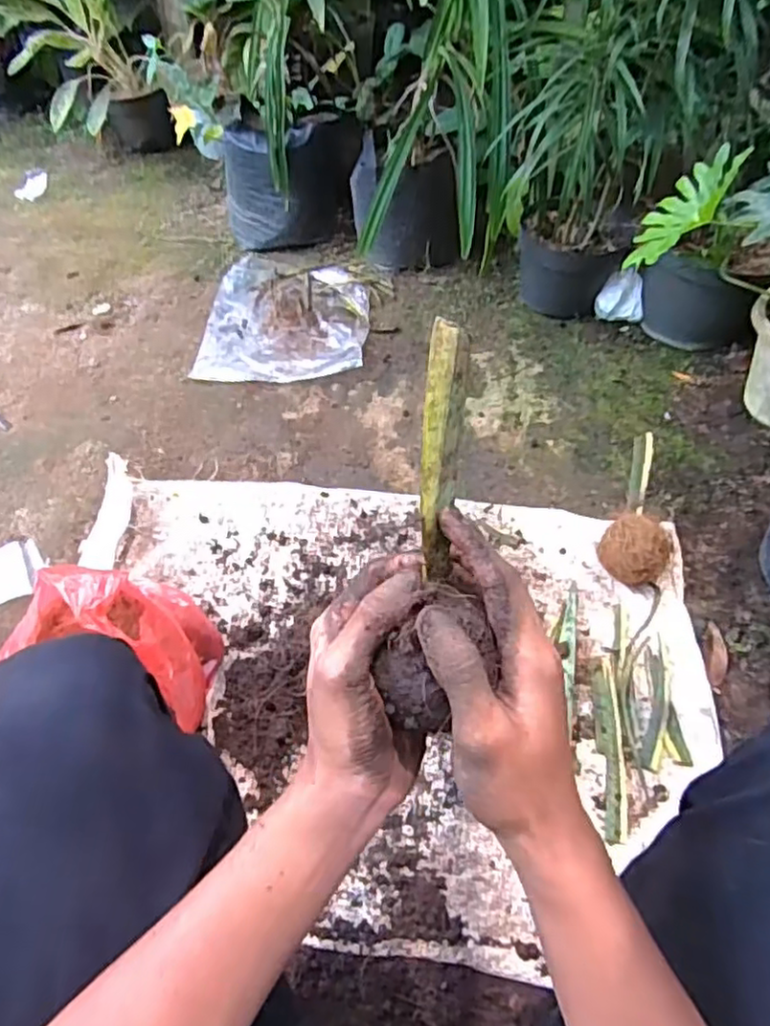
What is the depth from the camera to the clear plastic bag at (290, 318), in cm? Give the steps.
Edge pixels: (205, 326), (370, 325)
Physical size parallel to the image plane ≈ 34.5 cm
Size in pixels = √((370 − 205)² + (326 − 325)²) = 165 px
Focal length ≈ 660 px
Distance = focal length × physical size ÷ size in pixels = 660 × 34.5 ÷ 165 = 138.0 cm
